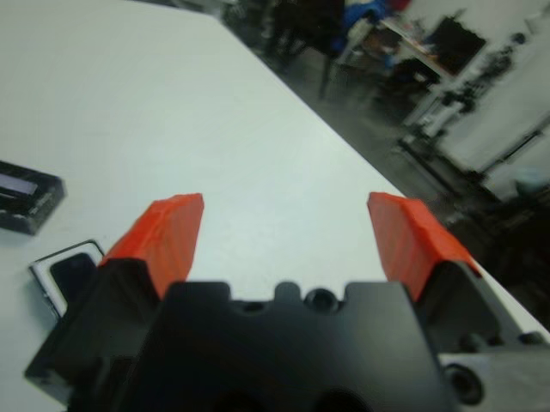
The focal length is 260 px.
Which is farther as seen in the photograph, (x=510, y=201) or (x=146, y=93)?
(x=510, y=201)

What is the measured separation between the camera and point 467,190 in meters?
2.77

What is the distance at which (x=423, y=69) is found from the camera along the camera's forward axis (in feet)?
10.42

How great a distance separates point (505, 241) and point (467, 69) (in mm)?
1777

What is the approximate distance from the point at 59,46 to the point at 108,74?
0.293ft

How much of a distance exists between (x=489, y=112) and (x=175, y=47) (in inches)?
133.50

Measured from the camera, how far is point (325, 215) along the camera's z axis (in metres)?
0.41

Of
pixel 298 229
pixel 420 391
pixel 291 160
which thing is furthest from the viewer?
pixel 291 160

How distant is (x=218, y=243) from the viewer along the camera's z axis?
0.29 metres

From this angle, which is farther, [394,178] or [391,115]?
[391,115]

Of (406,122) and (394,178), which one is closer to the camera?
(394,178)

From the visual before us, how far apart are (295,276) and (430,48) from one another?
3.84 m

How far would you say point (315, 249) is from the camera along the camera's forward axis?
1.152 feet

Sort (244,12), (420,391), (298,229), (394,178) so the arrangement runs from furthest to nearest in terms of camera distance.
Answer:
(244,12)
(394,178)
(298,229)
(420,391)

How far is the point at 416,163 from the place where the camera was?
9.064 ft

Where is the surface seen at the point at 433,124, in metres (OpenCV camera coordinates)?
(1.659, -1.089, 2.826)

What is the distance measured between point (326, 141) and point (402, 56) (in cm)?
368.4

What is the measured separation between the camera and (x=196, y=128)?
1.319 ft

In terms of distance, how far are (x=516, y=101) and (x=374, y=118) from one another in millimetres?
1378

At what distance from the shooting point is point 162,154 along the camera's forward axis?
34.1cm

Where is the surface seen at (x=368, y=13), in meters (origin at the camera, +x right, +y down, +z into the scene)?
(0.734, -1.813, 2.196)

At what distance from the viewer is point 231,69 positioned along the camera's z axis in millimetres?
574

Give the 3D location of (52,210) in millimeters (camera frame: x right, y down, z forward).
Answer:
(-214, -11, 235)
